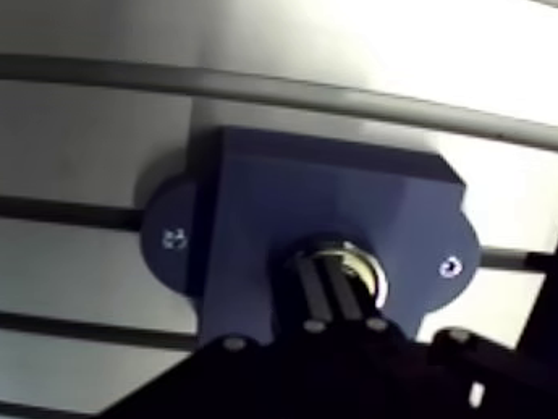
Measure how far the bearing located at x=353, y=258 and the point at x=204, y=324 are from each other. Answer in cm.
5.2 cm

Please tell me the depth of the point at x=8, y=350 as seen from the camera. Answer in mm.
226 mm

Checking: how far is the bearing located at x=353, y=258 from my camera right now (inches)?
7.2 in

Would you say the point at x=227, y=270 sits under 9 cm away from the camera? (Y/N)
N

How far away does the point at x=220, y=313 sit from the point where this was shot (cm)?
19.4 cm

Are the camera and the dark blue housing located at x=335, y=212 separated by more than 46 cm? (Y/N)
N

